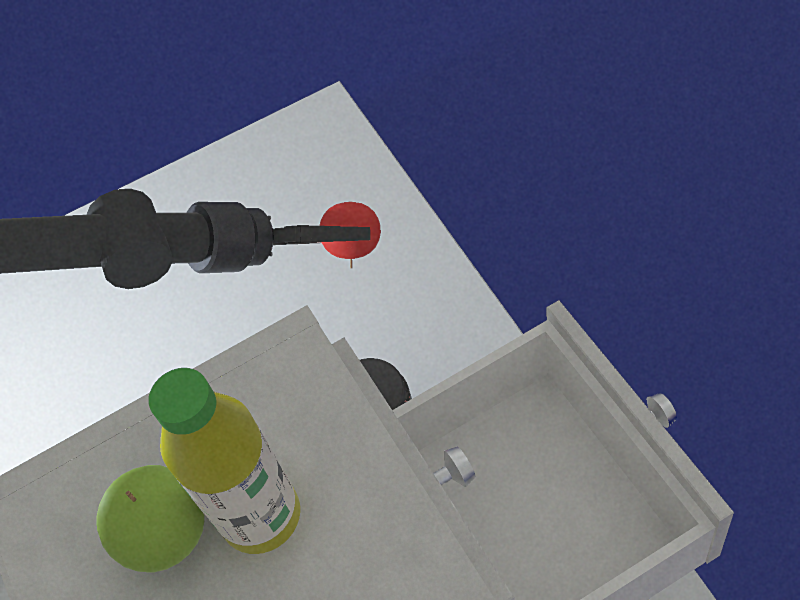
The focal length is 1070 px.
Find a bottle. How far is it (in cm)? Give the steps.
Pixel: (224, 462)
Endpoints: (182, 486), (261, 433)
Size in pixels = sqrt((261 - 182)**2 + (486 - 433)**2) = 95 px
True size ~ 4.8 cm
Distance = focal length * true size / size in pixels = 1070 * 4.8 / 95 = 54.1 cm
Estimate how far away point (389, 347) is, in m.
1.353
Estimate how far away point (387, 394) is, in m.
1.150
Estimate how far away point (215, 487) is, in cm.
54.6
